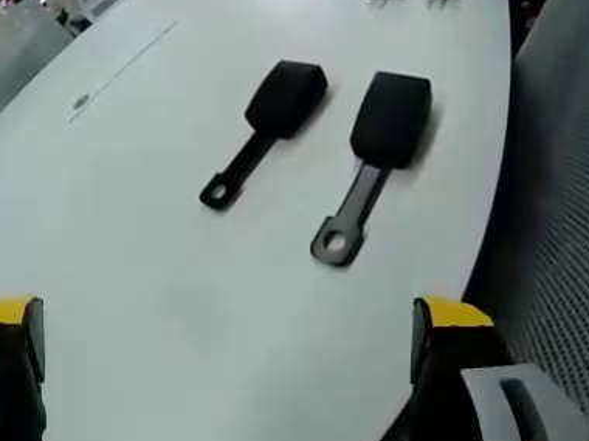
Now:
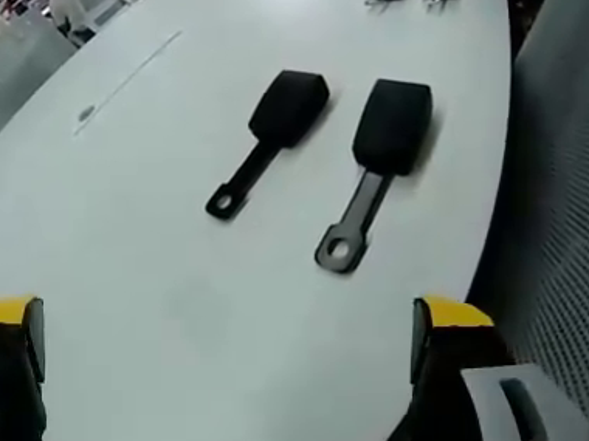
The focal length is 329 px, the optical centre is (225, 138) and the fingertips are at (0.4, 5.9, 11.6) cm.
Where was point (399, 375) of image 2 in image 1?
[396, 372]
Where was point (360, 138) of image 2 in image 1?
[358, 130]
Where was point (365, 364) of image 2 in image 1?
[361, 362]
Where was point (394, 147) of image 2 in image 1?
[392, 140]
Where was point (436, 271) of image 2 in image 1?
[432, 266]
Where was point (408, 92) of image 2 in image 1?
[407, 85]
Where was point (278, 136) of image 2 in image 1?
[274, 127]
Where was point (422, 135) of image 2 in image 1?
[421, 128]
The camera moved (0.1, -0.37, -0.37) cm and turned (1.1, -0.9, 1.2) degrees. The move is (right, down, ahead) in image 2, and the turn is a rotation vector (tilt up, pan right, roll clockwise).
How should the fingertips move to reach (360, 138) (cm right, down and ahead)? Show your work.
In image 1: (358, 130)
Lens distortion: small
Without the rotation = (358, 130) rotated by (-1.1, 0.9, -1.2) degrees = (364, 133)
Shift in y = 133 - 138 = -5 px, too small to triangulate
Estimated depth ≈ 22.6 cm
Right of the camera ≈ 9.8 cm
Down from the camera ≈ 0.0 cm
From the fingertips = (right, down, depth) - fingertips = (9.8, 0.0, 22.6) - (0.4, 5.9, 11.6) = (9.4, -5.9, 11.0) cm
Would the fingertips close on that exact spot? no
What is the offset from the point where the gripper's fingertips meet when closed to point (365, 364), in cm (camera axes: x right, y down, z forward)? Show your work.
In image 1: (361, 362)
Lens distortion: too large to triangulate
Estimated depth ≈ 14.3 cm
Right of the camera ≈ 7.9 cm
Down from the camera ≈ 12.9 cm
From the fingertips = (right, down, depth) - fingertips = (7.9, 12.9, 14.3) - (0.4, 5.9, 11.6) = (7.5, 7.0, 2.7) cm
Would the fingertips close on that exact spot? no
